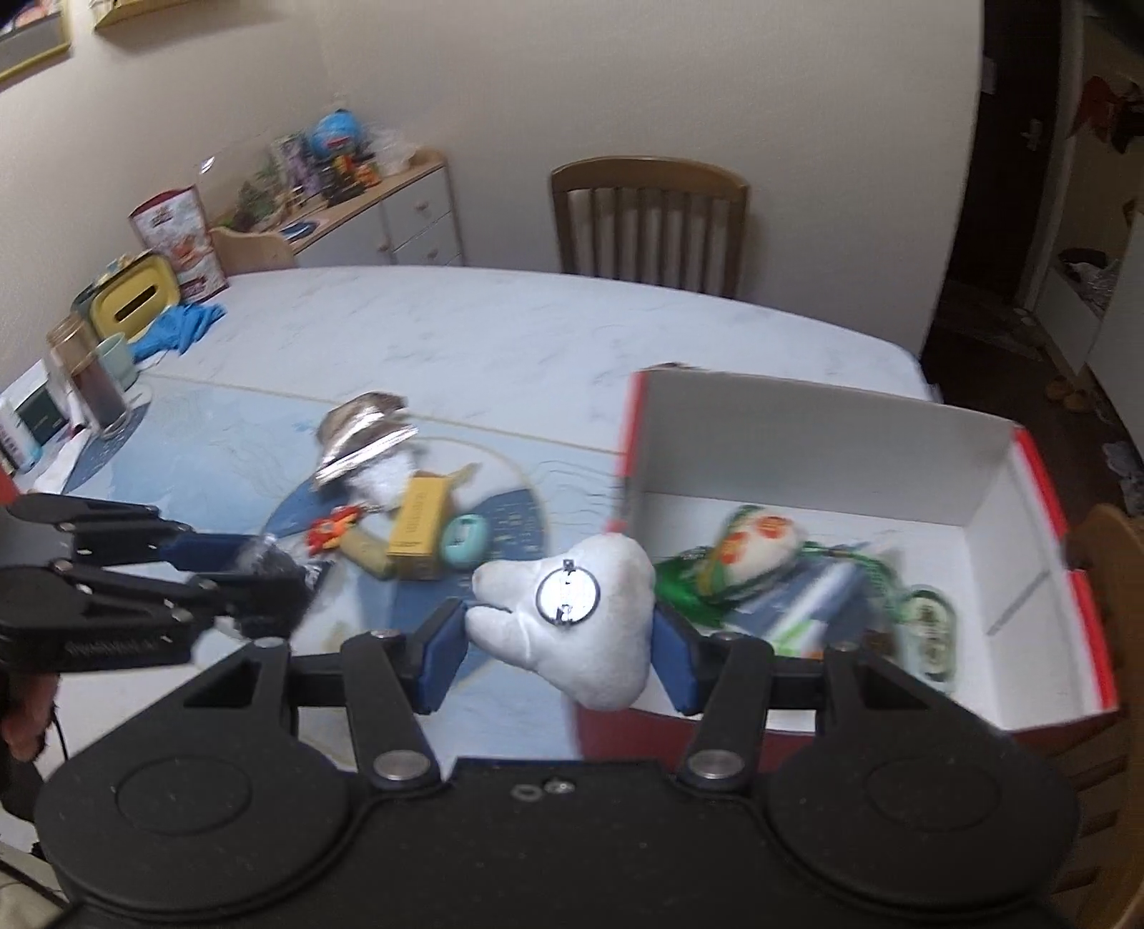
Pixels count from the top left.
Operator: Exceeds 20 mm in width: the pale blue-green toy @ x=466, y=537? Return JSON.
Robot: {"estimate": true}
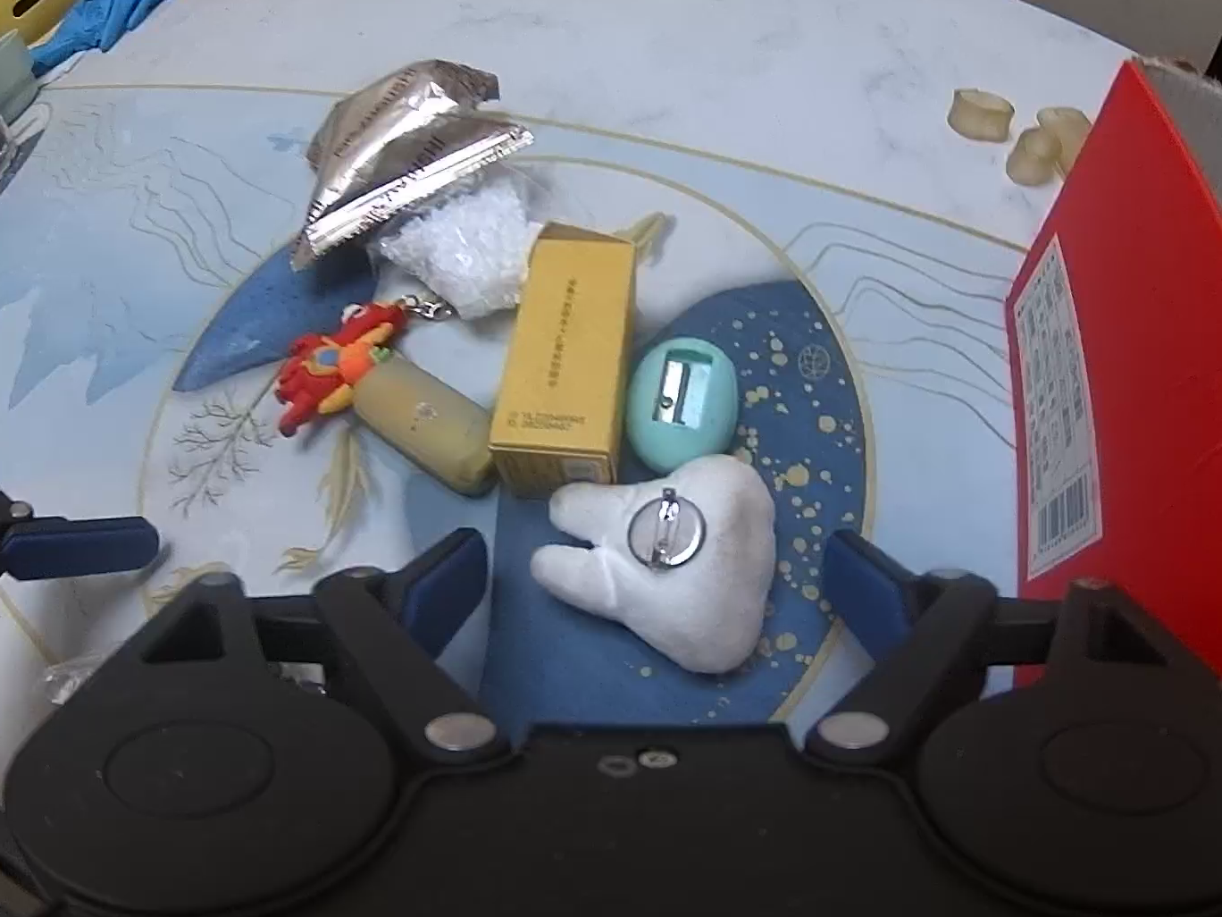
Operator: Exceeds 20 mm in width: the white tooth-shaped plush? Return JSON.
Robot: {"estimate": true}
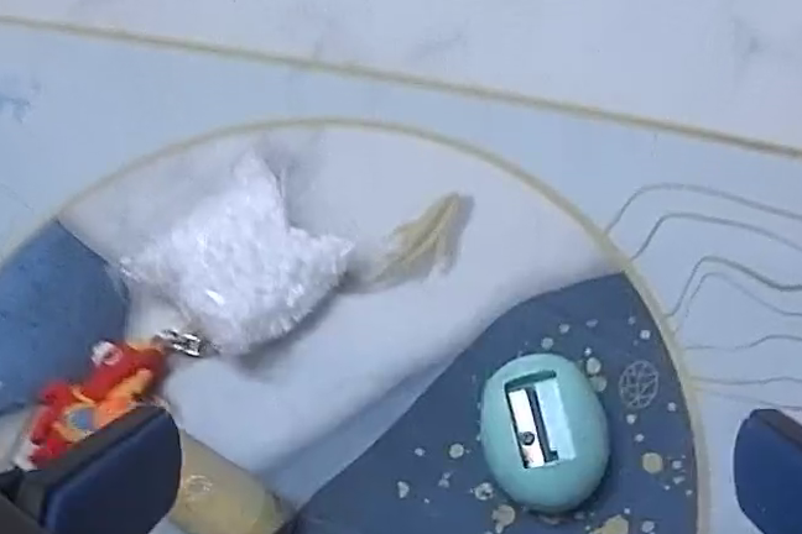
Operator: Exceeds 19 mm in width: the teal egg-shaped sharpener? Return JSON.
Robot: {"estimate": true}
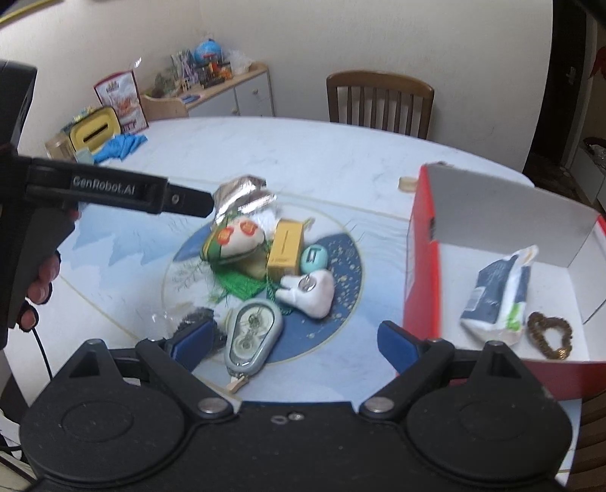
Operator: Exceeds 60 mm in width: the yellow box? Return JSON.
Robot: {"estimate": false}
